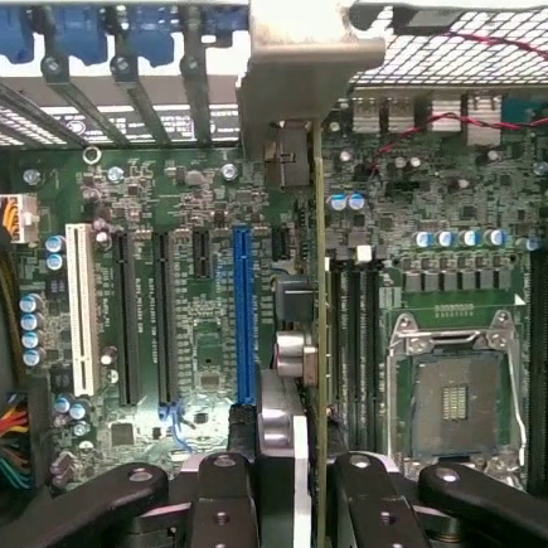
Q: Does the part of the motherboard located at (183,326) lie within pixel columns 0 to width / 2?
A: Yes.
Q: Would the empty CPU socket sit on the right once the photo is rotated through 180 degrees?
A: No.
